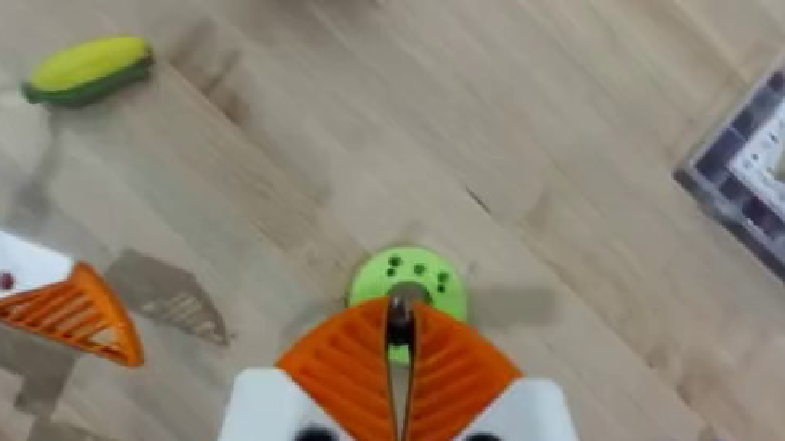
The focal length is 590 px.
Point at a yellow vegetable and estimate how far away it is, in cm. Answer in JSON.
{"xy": [90, 71], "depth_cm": 42.0}
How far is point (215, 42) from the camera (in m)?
0.450
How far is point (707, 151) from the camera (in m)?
0.442
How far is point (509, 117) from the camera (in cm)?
46.3
